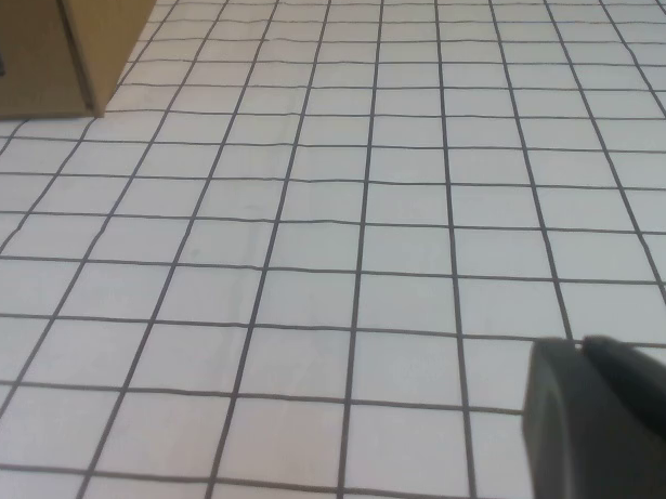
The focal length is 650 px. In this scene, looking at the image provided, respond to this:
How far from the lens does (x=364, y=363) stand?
0.933 ft

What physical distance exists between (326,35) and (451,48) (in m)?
0.10

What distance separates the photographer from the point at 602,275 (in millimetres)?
322

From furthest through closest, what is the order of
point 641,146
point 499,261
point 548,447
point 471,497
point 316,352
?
point 641,146
point 499,261
point 316,352
point 471,497
point 548,447

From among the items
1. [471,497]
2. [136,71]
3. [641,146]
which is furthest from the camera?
[136,71]

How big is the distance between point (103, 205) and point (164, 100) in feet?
0.39

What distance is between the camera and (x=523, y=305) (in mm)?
308

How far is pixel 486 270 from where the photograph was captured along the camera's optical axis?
32.7cm

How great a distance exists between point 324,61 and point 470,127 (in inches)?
5.42

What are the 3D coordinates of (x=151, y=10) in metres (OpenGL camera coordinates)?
(-0.160, 0.210, -0.580)

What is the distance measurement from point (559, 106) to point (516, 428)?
25.9 cm

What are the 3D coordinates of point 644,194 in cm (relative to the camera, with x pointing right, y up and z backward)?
(17.2, 3.1, -36.8)

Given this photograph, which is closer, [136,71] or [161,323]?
[161,323]

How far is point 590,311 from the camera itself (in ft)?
1.00

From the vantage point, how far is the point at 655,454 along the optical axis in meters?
0.08

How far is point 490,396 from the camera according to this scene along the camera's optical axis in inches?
10.62

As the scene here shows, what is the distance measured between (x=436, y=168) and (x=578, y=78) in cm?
15.2

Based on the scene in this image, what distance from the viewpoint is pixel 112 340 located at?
0.30 metres

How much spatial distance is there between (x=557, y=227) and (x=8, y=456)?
0.28 meters

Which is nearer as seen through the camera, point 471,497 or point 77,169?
point 471,497

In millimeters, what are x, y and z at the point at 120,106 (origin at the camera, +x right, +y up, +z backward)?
(-149, 100, -460)

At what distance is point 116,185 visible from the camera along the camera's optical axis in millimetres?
390
